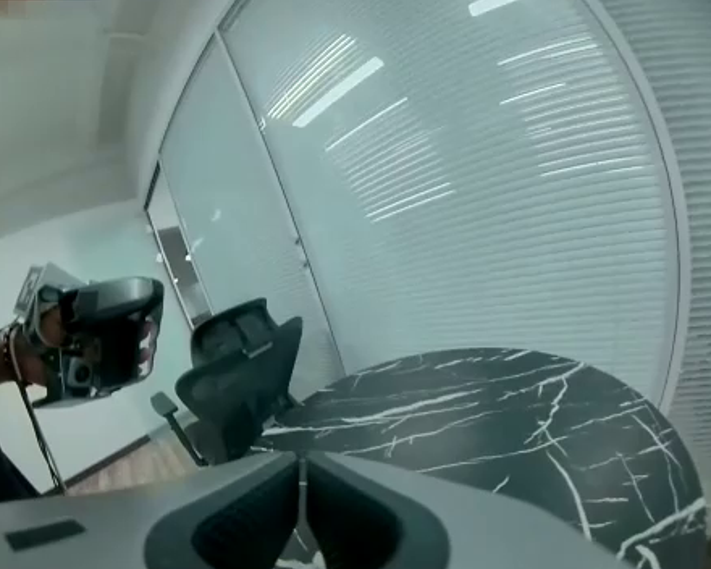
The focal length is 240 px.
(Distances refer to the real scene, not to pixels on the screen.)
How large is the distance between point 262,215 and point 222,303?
0.74 m

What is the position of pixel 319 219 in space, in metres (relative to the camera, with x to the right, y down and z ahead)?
(-0.121, -0.231, 0.855)

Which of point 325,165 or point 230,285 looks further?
point 230,285

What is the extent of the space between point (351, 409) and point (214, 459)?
2.396 feet

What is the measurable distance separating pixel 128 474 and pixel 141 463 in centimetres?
14.1

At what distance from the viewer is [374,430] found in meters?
0.42

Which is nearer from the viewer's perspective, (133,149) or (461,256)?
(461,256)

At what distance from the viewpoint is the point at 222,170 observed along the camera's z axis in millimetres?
1063

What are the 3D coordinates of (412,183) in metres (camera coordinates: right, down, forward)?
(0.160, -0.274, 0.672)

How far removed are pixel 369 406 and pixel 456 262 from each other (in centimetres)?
43.1

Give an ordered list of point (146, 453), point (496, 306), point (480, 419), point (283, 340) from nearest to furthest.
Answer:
point (480, 419) → point (496, 306) → point (283, 340) → point (146, 453)

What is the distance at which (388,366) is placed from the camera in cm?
68.2

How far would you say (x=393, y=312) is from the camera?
794 mm

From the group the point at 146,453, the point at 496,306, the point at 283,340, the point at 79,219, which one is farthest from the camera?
the point at 79,219

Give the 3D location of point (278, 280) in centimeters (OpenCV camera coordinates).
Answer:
(-33.2, -2.4, 103.8)

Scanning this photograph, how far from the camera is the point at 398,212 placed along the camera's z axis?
71.4 centimetres

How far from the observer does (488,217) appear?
1.949 feet

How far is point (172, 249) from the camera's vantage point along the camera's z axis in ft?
6.43

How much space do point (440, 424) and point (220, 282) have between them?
1.38 m

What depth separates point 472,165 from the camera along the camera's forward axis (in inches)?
22.90

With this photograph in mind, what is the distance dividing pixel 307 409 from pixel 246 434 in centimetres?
43.5

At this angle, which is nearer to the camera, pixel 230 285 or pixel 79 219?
pixel 230 285

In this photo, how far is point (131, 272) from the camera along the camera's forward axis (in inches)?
69.38
